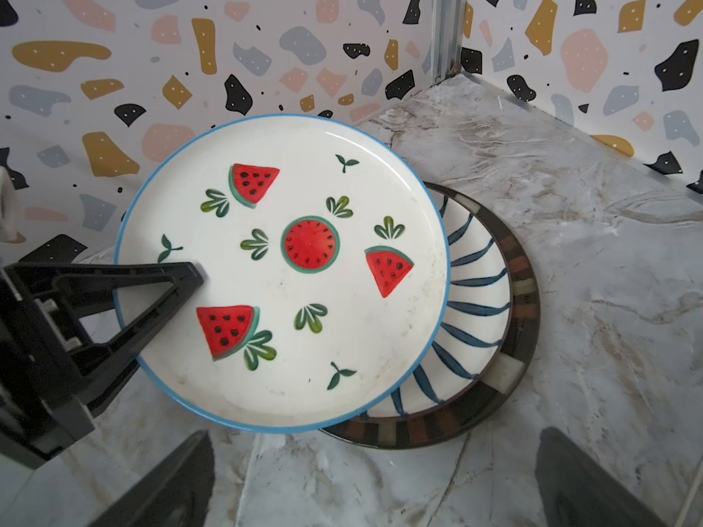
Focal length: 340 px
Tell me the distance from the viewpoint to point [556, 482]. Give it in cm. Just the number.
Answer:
8.1
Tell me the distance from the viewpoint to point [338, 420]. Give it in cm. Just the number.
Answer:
18.6
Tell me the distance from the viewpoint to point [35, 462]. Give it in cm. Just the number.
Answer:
17.5
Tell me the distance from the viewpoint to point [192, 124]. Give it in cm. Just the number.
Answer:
40.6
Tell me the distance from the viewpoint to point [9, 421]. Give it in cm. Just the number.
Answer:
14.3
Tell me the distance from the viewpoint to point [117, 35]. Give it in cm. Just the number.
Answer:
32.7
